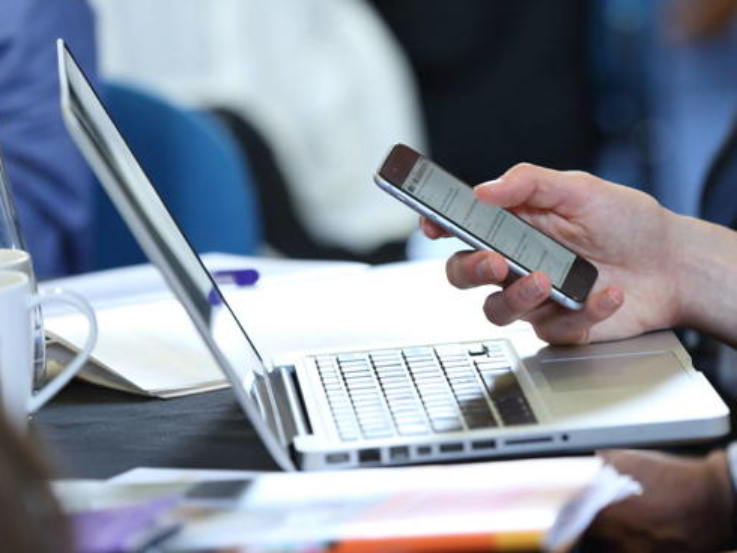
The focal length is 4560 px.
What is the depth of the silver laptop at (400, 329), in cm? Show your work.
Opposite edges: (62, 106), (730, 431)
Real size ~ 38.2 cm
Apparent size = sqrt((730 - 62)**2 + (431 - 106)**2) = 743 px
Depth = focal length * real size / apparent size = 4560 * 38.2 / 743 = 234.4 cm
